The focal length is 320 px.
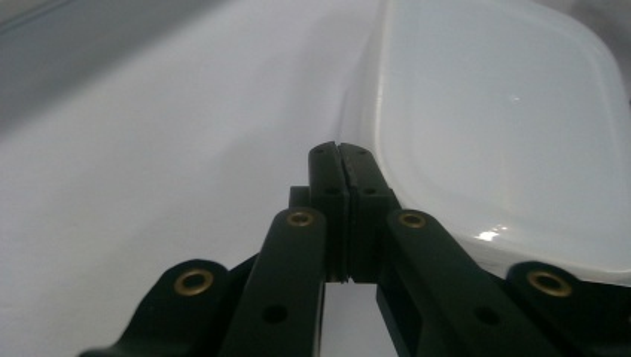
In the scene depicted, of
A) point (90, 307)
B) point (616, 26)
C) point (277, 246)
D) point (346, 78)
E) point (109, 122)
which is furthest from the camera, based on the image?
point (616, 26)

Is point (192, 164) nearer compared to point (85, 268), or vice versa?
point (85, 268)

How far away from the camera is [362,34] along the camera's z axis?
20.9 cm

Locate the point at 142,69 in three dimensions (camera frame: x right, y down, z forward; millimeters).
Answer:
(-88, -55, 162)

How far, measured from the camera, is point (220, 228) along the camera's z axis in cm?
14.4

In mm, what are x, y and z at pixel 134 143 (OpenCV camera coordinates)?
(-83, -16, 148)

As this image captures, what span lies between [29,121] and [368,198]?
153 mm

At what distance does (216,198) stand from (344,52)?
0.390 feet

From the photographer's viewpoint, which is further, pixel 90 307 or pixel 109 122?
pixel 109 122

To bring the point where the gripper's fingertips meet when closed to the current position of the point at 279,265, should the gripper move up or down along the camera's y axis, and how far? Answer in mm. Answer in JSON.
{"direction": "down", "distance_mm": 22}

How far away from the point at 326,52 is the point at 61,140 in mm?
143

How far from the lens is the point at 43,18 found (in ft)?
0.521

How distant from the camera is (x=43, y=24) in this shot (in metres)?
0.158

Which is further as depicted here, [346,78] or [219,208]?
[346,78]

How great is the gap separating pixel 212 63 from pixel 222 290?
0.478 feet

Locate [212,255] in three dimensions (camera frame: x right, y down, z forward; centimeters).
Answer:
(-4.5, 3.3, 13.9)

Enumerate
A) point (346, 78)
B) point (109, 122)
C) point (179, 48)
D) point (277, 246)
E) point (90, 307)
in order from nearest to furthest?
point (277, 246)
point (90, 307)
point (109, 122)
point (179, 48)
point (346, 78)

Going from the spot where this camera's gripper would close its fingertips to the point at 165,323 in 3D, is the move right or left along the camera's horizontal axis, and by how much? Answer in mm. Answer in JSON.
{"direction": "left", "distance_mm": 30}

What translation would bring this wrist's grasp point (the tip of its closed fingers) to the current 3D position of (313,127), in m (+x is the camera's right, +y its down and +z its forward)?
(-0.006, -0.023, 0.067)

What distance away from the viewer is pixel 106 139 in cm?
14.6

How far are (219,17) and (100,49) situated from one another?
65 millimetres

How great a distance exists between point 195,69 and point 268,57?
4.1 cm

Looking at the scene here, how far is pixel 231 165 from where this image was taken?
0.156 m

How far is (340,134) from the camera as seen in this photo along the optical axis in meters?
0.177

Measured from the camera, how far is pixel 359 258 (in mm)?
86

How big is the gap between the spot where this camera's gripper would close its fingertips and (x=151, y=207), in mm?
84

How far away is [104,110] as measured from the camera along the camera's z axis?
150mm
